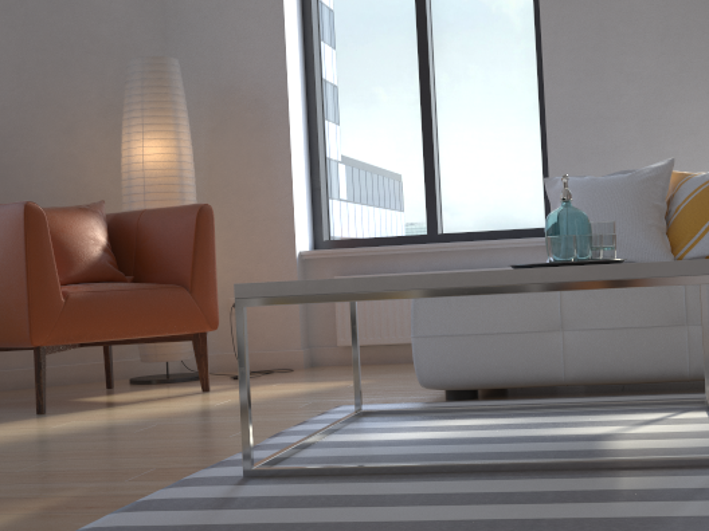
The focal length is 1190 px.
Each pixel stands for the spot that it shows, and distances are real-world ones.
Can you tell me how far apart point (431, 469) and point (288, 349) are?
3.56m

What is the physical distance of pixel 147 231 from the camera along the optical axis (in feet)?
17.1

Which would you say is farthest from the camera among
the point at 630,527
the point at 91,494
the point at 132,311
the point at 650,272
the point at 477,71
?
the point at 477,71

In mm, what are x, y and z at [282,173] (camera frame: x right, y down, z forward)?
(-364, -469, 6104)

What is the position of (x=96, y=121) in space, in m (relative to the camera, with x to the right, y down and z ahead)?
(-1.29, -0.72, 6.05)

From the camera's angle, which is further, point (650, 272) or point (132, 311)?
point (132, 311)

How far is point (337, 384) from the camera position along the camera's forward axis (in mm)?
5077

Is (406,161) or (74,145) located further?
(406,161)

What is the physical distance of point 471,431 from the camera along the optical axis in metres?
3.22

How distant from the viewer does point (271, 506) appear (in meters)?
2.31

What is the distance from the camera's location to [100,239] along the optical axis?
508 centimetres

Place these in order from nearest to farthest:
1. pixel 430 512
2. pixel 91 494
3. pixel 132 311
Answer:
1. pixel 430 512
2. pixel 91 494
3. pixel 132 311

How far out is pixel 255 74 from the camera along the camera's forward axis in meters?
6.14

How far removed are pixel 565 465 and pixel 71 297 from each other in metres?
2.58

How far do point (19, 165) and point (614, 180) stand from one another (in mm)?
2892

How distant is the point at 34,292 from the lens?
4.47m

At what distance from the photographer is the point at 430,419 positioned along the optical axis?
3549 mm

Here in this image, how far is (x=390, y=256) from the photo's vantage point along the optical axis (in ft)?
20.1

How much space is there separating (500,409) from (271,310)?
2655 millimetres

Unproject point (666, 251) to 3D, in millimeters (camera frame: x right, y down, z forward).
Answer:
(1187, -53, 4462)

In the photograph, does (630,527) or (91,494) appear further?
(91,494)

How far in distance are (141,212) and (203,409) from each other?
1.28 metres

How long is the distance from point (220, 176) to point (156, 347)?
1013 millimetres
